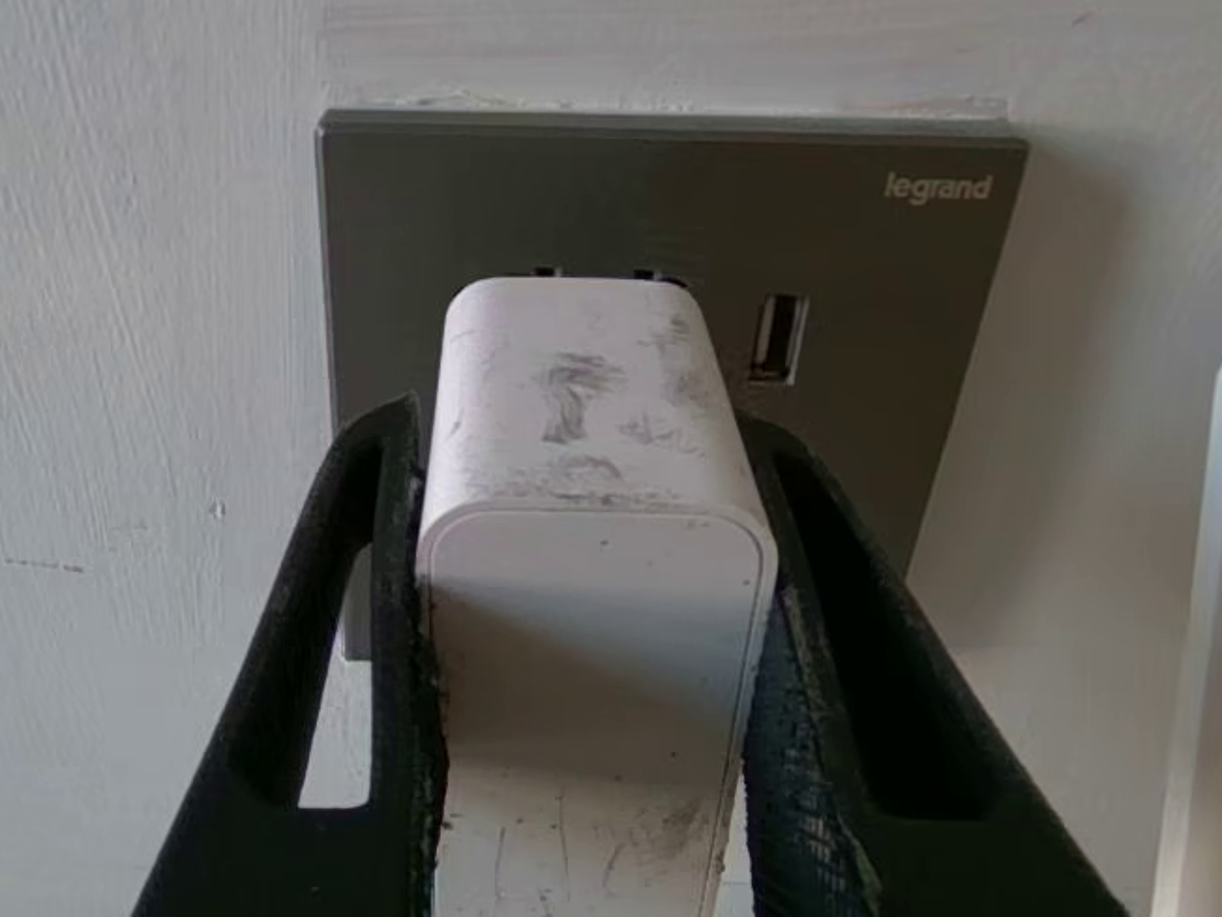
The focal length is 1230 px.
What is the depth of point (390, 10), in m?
0.151
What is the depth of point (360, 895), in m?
0.073
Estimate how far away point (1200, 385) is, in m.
0.175
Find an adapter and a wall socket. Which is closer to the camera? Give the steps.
Adapter: pixel (593, 631), depth ≈ 10.2 cm
Wall socket: pixel (879, 295), depth ≈ 16.1 cm
Comparison: 10.2 < 16.1
Answer: adapter
